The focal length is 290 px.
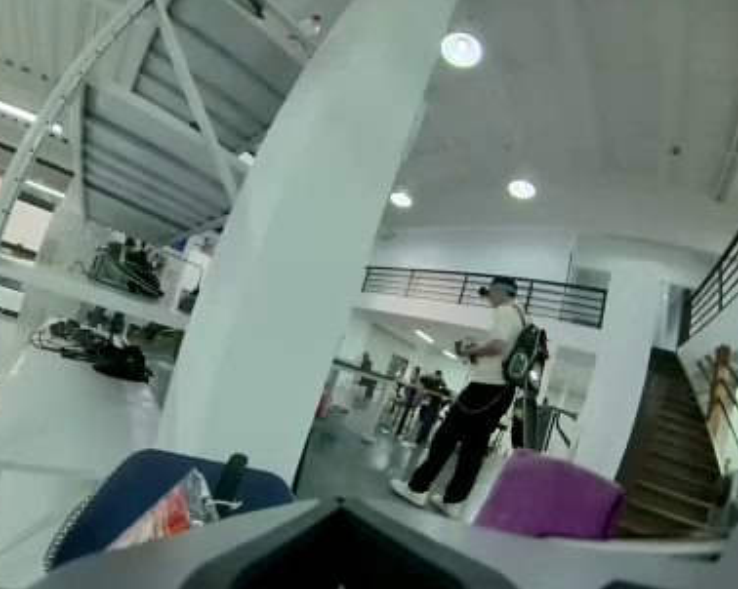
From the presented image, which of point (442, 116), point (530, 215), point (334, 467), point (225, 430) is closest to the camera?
point (225, 430)

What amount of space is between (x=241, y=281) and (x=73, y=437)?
631mm

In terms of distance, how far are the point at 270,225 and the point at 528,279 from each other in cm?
582.4

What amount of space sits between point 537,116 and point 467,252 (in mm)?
2999

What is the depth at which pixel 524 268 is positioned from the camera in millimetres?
5572

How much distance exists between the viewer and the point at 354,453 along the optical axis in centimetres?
235.7

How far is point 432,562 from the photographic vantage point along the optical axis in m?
0.053

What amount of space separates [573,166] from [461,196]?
2360 millimetres

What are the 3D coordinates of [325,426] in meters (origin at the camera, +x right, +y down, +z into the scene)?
(-0.420, 1.273, 2.636)

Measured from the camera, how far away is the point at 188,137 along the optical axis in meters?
0.604

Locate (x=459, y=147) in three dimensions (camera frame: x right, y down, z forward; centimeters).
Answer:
(161.6, -266.0, 513.8)

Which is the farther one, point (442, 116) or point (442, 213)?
point (442, 213)

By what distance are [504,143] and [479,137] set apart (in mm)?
424

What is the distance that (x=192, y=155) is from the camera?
27.23 inches

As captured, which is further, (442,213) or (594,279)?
(442,213)

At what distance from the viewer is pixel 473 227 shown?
21.199 feet

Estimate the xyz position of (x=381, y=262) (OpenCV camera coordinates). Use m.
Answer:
(0.318, -0.809, 7.465)

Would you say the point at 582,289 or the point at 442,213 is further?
the point at 442,213

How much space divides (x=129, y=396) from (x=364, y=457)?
79.40 inches

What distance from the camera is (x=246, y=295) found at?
19.40 inches

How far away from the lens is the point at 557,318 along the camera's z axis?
4.946m

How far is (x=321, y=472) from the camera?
1.709 m

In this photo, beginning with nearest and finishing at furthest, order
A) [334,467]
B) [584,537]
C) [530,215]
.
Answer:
[584,537]
[334,467]
[530,215]
